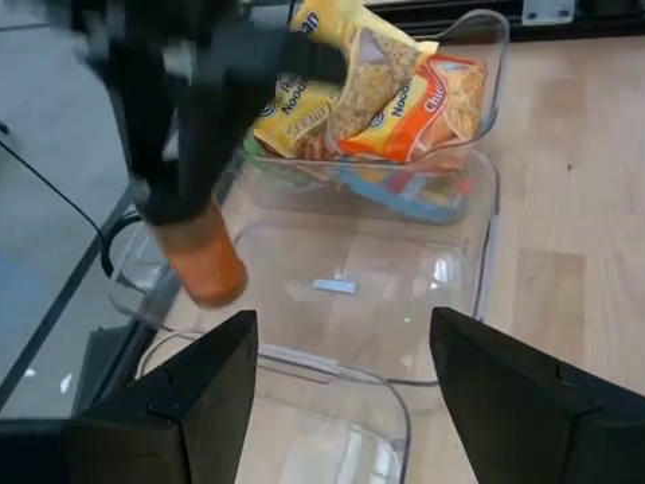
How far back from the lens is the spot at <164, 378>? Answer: 6.8 cm
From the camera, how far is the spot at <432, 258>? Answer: 38.1 cm
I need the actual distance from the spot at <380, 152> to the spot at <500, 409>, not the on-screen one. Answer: 29.8 cm
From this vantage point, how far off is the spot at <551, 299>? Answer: 33.8 cm
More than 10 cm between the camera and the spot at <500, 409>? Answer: nope
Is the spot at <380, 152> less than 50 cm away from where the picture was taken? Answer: yep
